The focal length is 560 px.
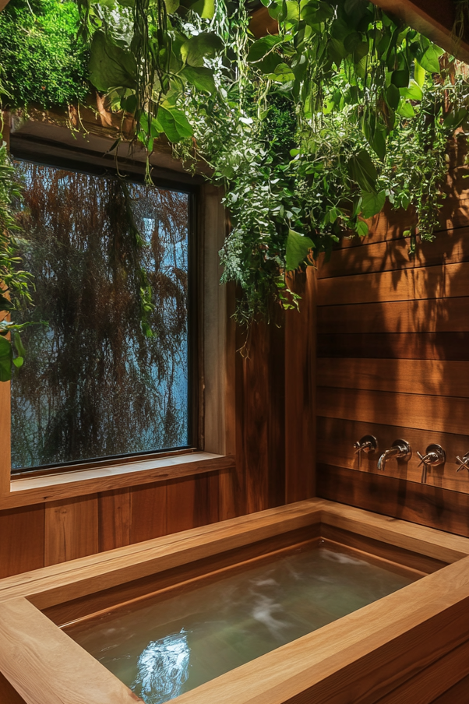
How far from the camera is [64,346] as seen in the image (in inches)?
90.3

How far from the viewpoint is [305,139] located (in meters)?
2.12

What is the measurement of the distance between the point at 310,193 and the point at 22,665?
192cm

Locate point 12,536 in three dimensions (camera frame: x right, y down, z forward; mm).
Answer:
(-752, 627, 1937)

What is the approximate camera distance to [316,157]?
2269 millimetres

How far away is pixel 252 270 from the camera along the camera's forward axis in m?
2.33

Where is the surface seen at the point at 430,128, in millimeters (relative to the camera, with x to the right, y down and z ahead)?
(767, -874, 2142)

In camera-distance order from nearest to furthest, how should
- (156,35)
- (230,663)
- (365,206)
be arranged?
(156,35) → (230,663) → (365,206)

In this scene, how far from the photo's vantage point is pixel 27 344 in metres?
2.22

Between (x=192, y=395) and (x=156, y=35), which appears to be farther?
(x=192, y=395)

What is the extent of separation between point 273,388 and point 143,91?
5.39 ft

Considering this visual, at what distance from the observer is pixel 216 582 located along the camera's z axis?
2132 mm

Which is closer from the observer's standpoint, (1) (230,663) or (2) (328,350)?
(1) (230,663)

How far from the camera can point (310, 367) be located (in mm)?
2862

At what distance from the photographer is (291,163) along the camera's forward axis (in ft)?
7.71

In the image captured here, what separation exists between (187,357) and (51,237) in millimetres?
809

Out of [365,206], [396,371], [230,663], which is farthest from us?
[396,371]

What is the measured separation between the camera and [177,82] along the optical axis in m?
1.41

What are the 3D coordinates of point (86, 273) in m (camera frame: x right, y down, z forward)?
(-0.60, -0.32, 2.34)

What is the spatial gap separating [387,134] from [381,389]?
1241 millimetres

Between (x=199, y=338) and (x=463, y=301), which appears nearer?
(x=463, y=301)

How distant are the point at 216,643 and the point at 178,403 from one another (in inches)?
45.1

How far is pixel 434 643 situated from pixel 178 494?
116 cm
